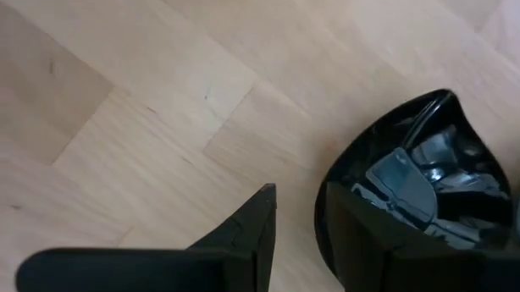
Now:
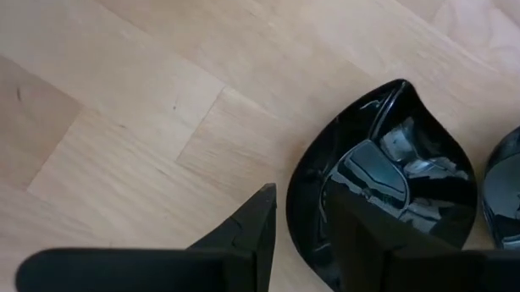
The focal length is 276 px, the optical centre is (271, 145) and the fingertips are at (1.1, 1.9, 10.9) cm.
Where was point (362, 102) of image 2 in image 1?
[403, 109]
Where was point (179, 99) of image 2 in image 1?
[212, 89]
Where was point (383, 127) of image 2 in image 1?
[419, 136]
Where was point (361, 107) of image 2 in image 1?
[401, 114]
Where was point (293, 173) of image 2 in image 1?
[325, 176]
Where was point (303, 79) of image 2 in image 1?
[340, 78]
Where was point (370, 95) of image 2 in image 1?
[413, 102]
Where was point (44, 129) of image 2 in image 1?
[74, 105]
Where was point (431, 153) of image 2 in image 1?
[470, 168]
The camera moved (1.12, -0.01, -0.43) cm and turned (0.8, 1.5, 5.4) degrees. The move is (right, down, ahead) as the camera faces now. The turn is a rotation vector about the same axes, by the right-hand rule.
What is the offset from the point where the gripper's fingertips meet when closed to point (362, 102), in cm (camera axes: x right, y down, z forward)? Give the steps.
Same point in image 1: (403, 109)
Lens distortion: small
Corrected for the turn = (403, 109) rotated by (-0.8, -1.5, -5.4) degrees = (390, 102)
Disparity in x = 390 − 362 = 28 px
Pixels from centre = 390 − 271 = 119 px
Depth = (focal length × move right − pixels from centre × move ahead) ÷ disparity = (276 × 1.12 − 119 × (-0.43)) ÷ 28 = (309.12 − (-51.17)) ÷ 28 = 360.29 ÷ 28 = 12.9 cm
Right of the camera = (x − centre x) × depth ÷ focal length = (362 − 271) × 12.9 ÷ 276 = 4.3 cm
Down from the camera = (y − centre y) × depth ÷ focal length = (102 − 145) × 12.9 ÷ 276 = -2.0 cm
From the fingertips = (right, down, depth) − fingertips = (4.3, -2.0, 12.9) − (1.1, 1.9, 10.9) = (3.2, -3.9, 2.0) cm
Between the fingers? no
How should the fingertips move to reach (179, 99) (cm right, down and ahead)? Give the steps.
Same point in image 1: (212, 89)
Lens distortion: small
Corrected for the turn = (212, 89) rotated by (-0.8, -1.5, -5.4) degrees = (200, 99)
Disparity in x = 200 − 179 = 21 px
Pixels from centre = 200 − 271 = -71 px
Depth = (focal length × move right − pixels from centre × move ahead) ÷ disparity = (276 × 1.12 − (-71) × (-0.43)) ÷ 21 = (309.12 − 30.53) ÷ 21 = 278.59 ÷ 21 = 13.3 cm
Right of the camera = (x − centre x) × depth ÷ focal length = (179 − 271) × 13.3 ÷ 276 = -4.4 cm
Down from the camera = (y − centre y) × depth ÷ focal length = (99 − 145) × 13.3 ÷ 276 = -2.2 cm
From the fingertips = (right, down, depth) − fingertips = (-4.4, -2.2, 13.3) − (1.1, 1.9, 10.9) = (-5.5, -4.1, 2.4) cm
Between the fingers? no
